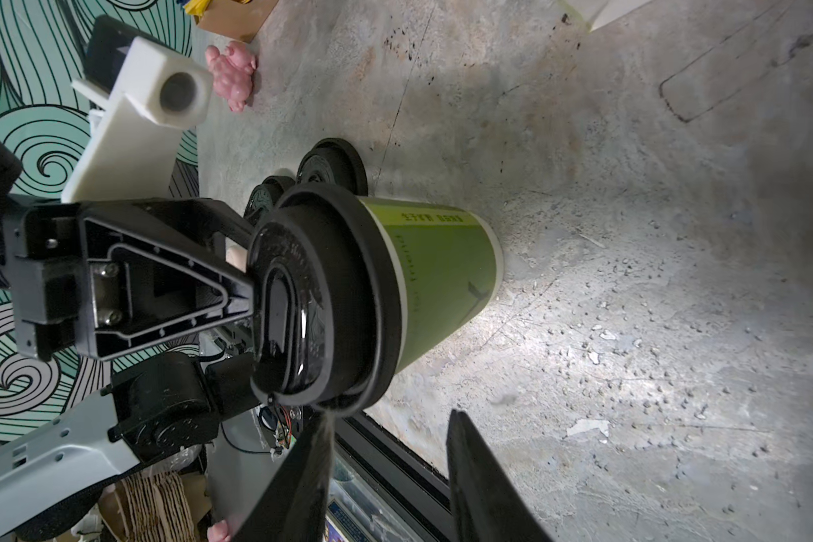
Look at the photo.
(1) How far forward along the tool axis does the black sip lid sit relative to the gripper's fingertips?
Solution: About 2.7 cm, forward only.
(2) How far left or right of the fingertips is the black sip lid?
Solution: 1.9 cm left to line up with the black sip lid.
